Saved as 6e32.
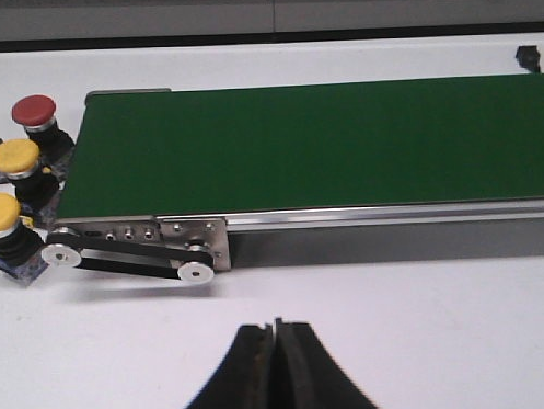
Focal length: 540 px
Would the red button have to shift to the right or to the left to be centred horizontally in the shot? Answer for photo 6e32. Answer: right
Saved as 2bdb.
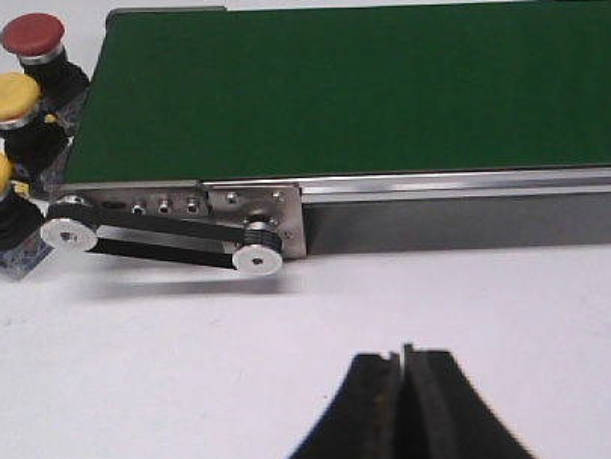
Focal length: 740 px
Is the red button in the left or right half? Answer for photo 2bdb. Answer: left
